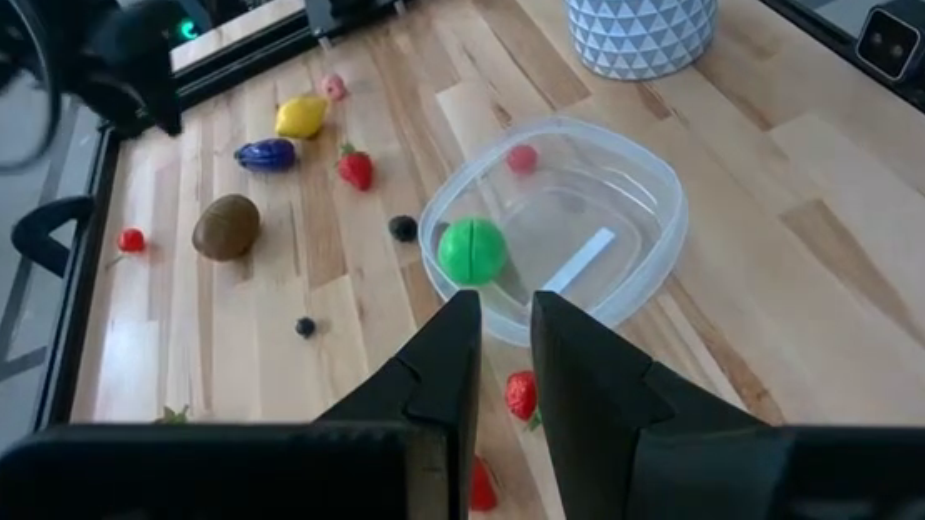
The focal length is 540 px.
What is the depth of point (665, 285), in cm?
37.0
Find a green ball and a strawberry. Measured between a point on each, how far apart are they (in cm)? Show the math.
Green ball: at (470, 255), depth ≈ 37.5 cm
Strawberry: at (355, 164), depth ≈ 50.3 cm
Offset in the image plane ≈ 13.2 cm
Depth offset = 50.3 - 37.5 = 12.8 cm
Distance = √(offset in the image plane² + depth offset²) = √(13.2² + 12.8²) = 18.4 cm
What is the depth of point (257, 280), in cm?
48.9
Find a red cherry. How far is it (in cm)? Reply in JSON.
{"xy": [130, 242], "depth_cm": 55.6}
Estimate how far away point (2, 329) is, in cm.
192.7
